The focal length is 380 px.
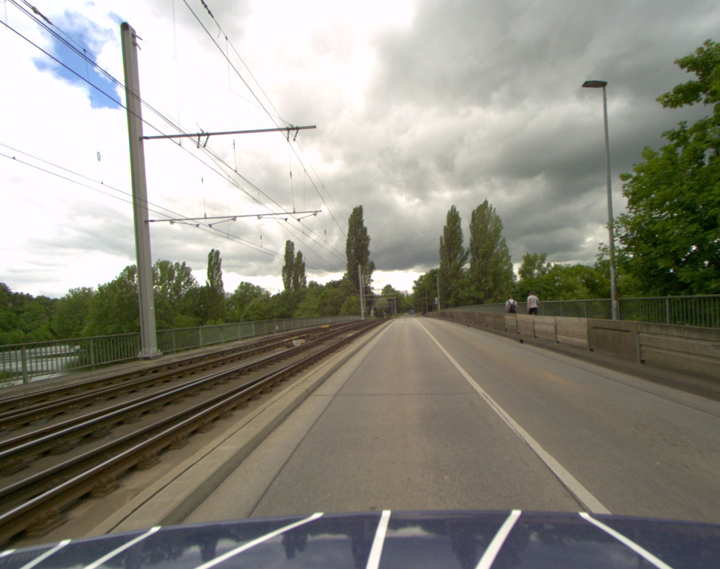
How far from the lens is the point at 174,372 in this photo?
12.4 m

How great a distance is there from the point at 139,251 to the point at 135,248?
0.49 ft

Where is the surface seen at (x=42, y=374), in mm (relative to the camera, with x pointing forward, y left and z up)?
(10658, 8338, -2427)

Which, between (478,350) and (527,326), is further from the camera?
(527,326)

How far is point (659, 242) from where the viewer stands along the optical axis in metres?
10.2

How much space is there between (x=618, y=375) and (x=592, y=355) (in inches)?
73.3

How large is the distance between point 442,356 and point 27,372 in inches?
430

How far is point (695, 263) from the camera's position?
1000cm

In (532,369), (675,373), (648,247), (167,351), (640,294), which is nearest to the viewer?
(675,373)

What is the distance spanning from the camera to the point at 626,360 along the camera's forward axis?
7.80 m

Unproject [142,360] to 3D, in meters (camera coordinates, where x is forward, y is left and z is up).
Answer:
(13.94, 7.56, -2.74)

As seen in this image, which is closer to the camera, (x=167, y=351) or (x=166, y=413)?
(x=166, y=413)

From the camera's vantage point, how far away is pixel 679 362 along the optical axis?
598 centimetres

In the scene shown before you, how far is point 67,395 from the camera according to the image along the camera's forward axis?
886 cm

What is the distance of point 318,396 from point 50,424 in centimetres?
448

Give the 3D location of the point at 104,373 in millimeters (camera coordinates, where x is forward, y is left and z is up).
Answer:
(11940, 7603, -2732)

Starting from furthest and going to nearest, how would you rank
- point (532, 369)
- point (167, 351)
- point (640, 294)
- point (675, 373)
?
1. point (167, 351)
2. point (640, 294)
3. point (532, 369)
4. point (675, 373)

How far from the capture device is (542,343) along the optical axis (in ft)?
38.6

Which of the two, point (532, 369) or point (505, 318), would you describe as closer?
point (532, 369)

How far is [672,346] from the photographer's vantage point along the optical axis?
610 centimetres

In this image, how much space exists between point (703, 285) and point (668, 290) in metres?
3.76

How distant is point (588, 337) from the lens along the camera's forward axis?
9.11m

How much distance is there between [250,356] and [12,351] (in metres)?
6.54
